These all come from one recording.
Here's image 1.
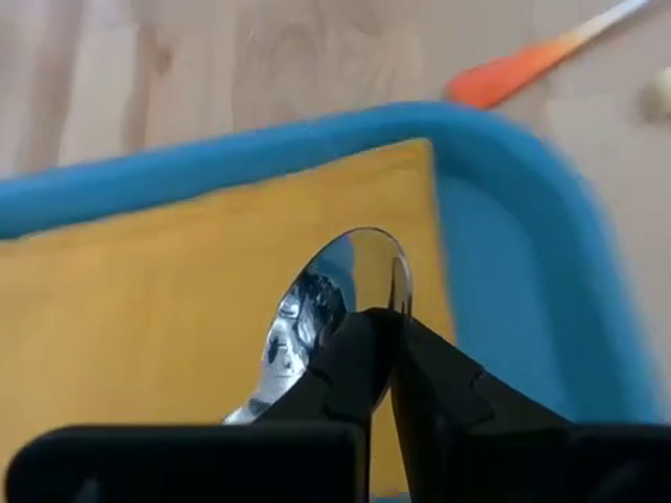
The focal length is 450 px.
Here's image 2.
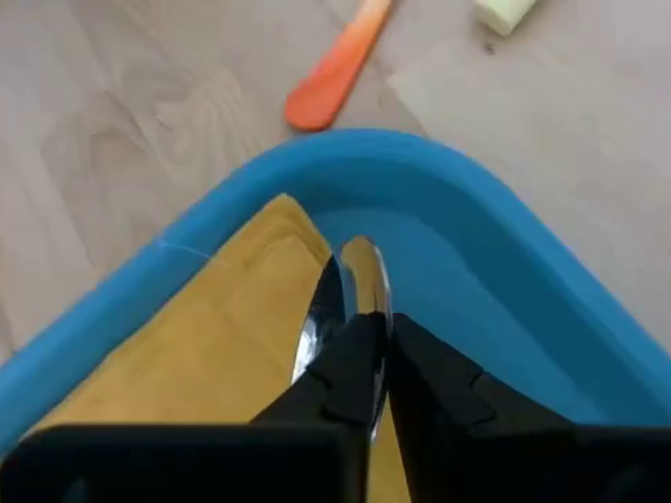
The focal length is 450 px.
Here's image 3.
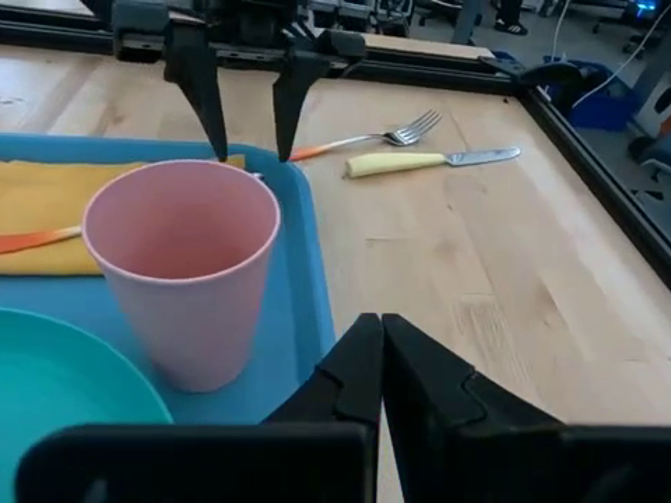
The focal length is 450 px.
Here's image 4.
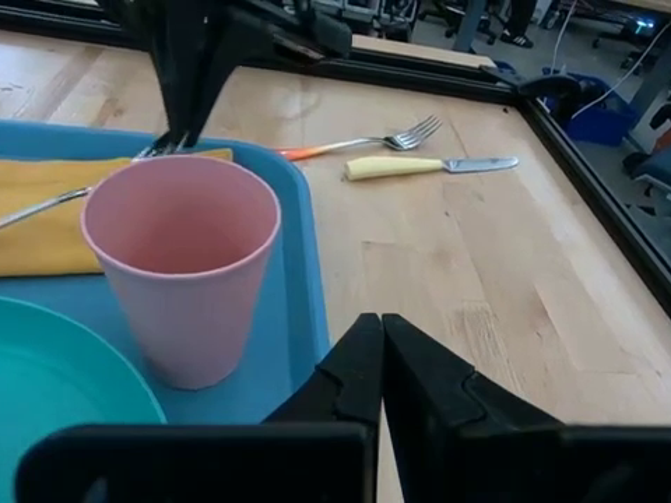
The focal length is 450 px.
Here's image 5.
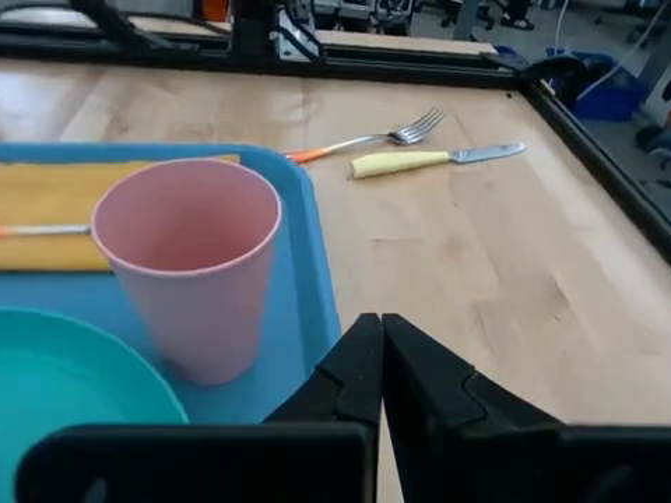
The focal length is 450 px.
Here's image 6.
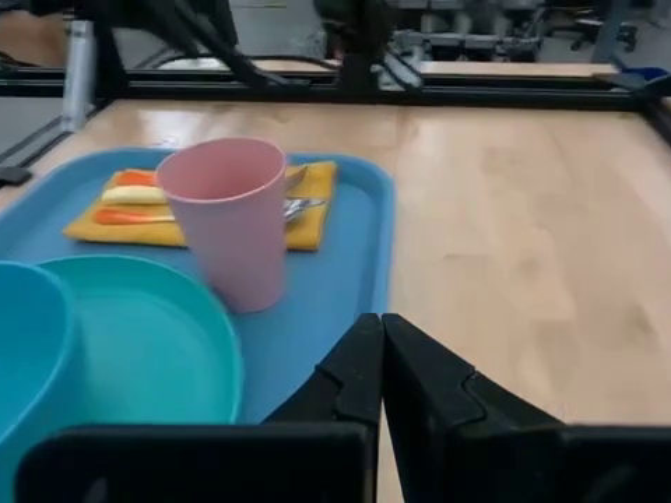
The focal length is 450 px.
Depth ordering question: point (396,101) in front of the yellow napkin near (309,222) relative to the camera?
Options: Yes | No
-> No
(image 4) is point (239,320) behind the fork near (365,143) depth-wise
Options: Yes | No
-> No
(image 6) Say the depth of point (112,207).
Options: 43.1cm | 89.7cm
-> 43.1cm
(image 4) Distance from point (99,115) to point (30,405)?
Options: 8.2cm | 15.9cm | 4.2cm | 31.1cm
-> 31.1cm
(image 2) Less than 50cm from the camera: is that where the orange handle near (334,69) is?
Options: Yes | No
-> Yes
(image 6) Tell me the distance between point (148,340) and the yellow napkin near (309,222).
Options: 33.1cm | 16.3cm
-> 16.3cm
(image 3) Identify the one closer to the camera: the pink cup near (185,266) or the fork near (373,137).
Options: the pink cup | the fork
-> the pink cup
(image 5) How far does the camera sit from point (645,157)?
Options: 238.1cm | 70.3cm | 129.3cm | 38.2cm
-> 238.1cm
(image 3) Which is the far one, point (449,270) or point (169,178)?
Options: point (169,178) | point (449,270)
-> point (449,270)
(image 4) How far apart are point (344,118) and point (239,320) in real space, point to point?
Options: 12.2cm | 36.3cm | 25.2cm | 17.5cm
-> 36.3cm
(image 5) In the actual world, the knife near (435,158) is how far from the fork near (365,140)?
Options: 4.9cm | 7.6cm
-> 7.6cm
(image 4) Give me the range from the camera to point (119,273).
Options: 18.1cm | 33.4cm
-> 18.1cm
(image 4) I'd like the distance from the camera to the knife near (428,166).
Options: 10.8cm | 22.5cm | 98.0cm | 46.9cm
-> 46.9cm
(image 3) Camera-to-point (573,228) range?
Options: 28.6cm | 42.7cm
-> 42.7cm
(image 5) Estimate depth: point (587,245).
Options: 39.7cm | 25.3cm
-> 39.7cm
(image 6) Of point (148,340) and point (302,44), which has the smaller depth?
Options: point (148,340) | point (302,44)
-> point (148,340)
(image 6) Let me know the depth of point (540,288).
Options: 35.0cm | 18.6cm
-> 35.0cm
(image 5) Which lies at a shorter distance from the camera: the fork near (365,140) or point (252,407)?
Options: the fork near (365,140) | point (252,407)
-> point (252,407)
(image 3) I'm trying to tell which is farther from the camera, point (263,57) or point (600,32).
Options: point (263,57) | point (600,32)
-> point (600,32)
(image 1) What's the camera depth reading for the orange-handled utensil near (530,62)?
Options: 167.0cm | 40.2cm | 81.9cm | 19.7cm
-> 19.7cm
